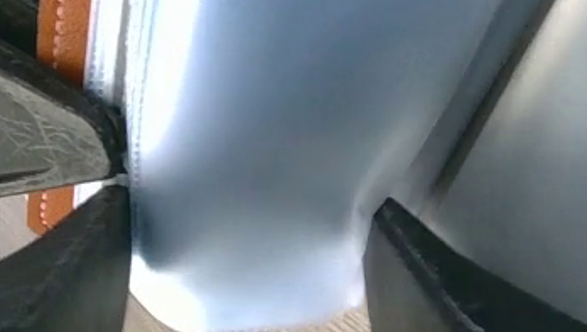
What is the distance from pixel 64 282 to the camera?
0.093 meters

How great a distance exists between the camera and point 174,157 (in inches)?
4.79

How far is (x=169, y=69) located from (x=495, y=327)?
61 mm

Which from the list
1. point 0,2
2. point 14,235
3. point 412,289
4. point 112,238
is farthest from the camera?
point 14,235

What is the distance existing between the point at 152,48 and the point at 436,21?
0.044 metres

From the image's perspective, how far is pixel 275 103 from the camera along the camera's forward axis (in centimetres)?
11.6

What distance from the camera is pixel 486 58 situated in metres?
0.113

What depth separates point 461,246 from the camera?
0.421 ft

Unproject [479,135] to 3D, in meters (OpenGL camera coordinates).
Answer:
(0.030, 0.005, -0.121)

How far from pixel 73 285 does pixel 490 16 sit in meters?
0.070

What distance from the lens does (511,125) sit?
0.383 ft

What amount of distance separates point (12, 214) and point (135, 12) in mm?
306

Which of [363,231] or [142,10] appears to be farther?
[363,231]

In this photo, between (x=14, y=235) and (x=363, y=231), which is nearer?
(x=363, y=231)

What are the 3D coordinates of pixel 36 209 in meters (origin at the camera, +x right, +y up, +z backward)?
(-0.056, -0.009, -0.157)

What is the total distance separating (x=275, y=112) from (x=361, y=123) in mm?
14

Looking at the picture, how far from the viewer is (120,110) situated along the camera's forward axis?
13.1 cm

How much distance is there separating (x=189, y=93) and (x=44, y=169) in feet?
0.134

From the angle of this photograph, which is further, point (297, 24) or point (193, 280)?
point (193, 280)

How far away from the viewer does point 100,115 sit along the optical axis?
131 mm

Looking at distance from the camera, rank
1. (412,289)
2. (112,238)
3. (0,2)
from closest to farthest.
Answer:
(412,289), (112,238), (0,2)

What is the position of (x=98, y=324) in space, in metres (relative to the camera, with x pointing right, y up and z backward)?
(-0.029, -0.024, -0.110)

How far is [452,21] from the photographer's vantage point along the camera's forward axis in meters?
0.108
